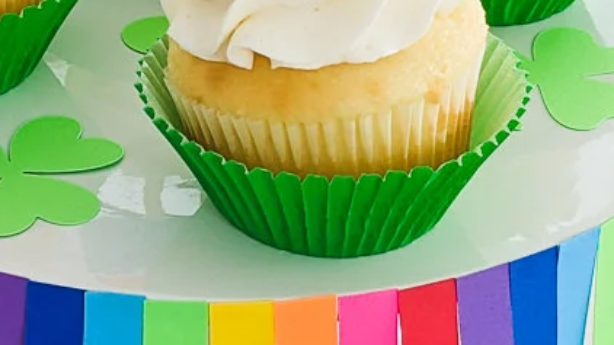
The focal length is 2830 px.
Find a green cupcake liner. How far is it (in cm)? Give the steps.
Position in the image: (344, 197)
Opposite edges: (205, 188), (515, 130)
Size in the image = √((515 - 205)² + (188 - 130)²) = 315 px
Real size ≈ 6.7 cm
Depth = focal length · real size / size in the image = 2830 · 6.7 / 315 = 60.2 cm
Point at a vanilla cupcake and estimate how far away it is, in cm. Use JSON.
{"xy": [322, 5], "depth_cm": 60.6}
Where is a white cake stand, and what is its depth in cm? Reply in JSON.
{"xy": [221, 259], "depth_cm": 61.0}
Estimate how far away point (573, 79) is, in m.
0.657
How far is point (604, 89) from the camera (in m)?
0.652
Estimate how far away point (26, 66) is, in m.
0.670
